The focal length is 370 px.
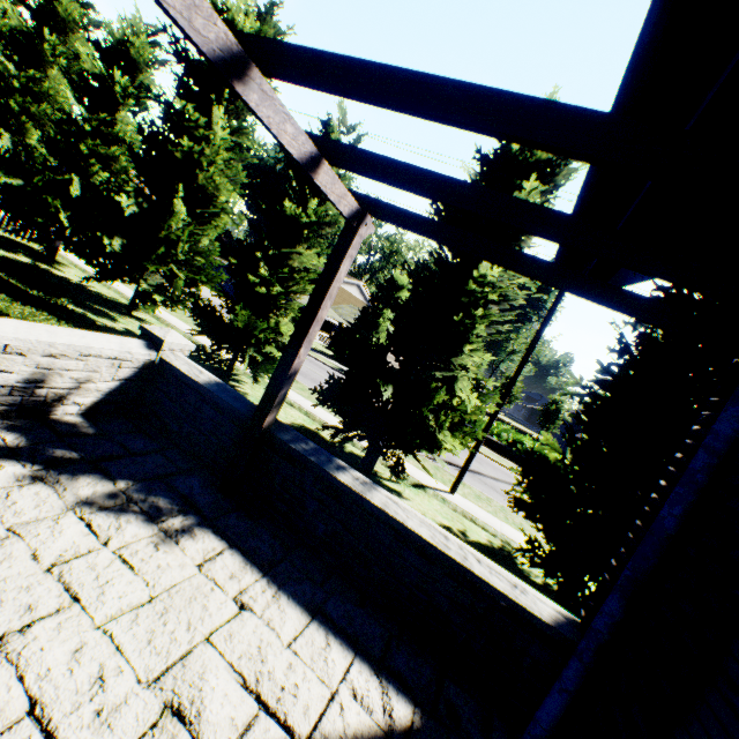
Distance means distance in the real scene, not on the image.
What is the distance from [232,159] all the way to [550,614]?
15.7 metres

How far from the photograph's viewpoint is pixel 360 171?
256 centimetres

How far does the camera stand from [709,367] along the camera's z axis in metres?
8.18

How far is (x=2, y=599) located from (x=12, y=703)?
56cm

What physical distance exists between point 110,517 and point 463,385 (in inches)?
298

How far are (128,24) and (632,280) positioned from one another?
20.8 m

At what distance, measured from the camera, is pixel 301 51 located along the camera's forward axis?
71.9 inches

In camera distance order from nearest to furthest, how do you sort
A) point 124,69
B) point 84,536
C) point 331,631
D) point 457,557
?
point 84,536 < point 331,631 < point 457,557 < point 124,69

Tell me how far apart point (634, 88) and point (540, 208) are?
2.90ft

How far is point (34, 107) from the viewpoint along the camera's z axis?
1692 cm

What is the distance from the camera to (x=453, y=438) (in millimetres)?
9336

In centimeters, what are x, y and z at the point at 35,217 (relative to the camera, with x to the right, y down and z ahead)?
(-1319, -599, 1458)

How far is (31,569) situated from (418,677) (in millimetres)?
2620

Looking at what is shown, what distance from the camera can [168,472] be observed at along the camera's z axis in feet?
11.7

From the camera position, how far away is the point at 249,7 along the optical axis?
488 inches

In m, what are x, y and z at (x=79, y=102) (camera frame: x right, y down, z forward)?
(-11.07, -10.19, 14.09)

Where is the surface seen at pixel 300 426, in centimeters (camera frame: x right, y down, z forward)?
(-212, 177, 1141)

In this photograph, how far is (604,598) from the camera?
2.68 metres

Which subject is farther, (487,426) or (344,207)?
(487,426)

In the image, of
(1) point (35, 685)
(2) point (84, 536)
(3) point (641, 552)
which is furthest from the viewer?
(2) point (84, 536)

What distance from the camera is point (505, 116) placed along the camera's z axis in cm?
147

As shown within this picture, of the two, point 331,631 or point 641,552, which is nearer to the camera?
point 641,552

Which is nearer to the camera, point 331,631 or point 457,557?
point 331,631
